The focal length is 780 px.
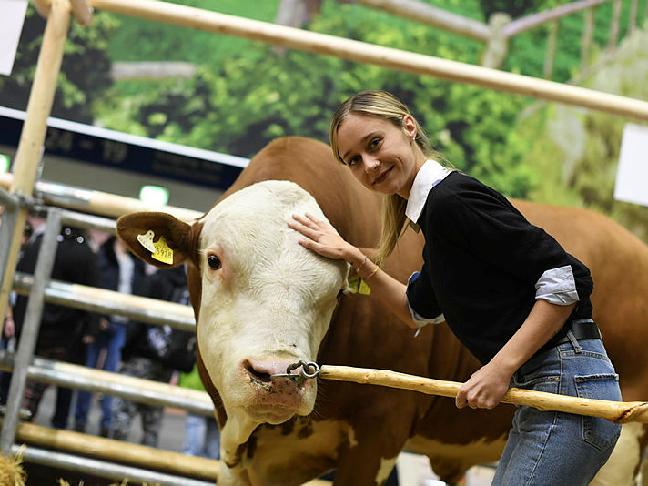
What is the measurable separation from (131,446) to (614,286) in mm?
2004

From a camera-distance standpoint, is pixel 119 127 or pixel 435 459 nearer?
pixel 435 459

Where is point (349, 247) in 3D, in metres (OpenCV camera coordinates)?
(0.08, 0.01, 2.27)

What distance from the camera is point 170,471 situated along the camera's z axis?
314 centimetres

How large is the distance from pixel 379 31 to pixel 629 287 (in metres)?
9.14

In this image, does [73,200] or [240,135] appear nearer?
[73,200]

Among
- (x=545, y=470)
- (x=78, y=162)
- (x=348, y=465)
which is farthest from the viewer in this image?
(x=78, y=162)

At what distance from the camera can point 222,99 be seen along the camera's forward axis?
1081 centimetres

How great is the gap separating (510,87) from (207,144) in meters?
7.57

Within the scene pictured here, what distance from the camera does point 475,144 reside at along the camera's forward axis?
11206 mm

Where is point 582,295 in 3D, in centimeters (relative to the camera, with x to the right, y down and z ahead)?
(58, 12, 173)

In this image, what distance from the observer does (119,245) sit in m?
6.07

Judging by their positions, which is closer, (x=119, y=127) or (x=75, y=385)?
(x=75, y=385)

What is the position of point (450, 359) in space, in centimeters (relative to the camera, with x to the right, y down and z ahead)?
(46, 42, 282)

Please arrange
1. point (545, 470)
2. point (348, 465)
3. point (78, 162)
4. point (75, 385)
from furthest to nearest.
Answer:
point (78, 162), point (75, 385), point (348, 465), point (545, 470)

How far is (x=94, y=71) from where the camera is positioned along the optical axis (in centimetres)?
1039

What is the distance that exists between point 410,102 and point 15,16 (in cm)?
856

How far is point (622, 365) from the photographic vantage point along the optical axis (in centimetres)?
292

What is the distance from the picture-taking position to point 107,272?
5.43 metres

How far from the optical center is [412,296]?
7.26ft

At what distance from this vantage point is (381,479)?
2.59 metres

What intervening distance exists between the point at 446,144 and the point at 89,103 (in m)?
4.97

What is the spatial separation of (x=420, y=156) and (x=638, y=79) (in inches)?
428
